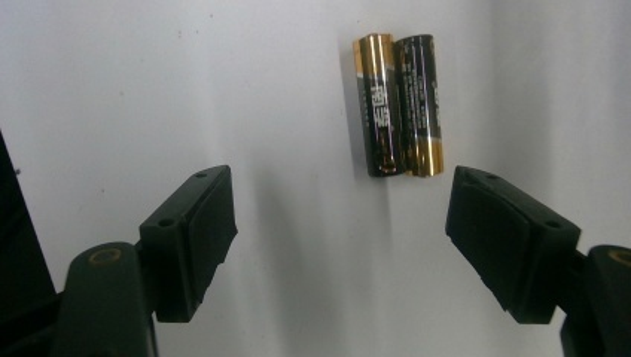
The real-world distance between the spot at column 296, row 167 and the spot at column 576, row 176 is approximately 11.9 centimeters.
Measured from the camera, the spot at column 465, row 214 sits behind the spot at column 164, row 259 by 2.1 centimeters.
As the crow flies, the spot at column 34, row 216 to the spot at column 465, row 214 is 15.3 centimeters.
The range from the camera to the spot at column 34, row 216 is 12.4 centimeters.
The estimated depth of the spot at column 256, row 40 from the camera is 11.8 centimeters.
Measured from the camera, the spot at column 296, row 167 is 12.7 centimeters away.
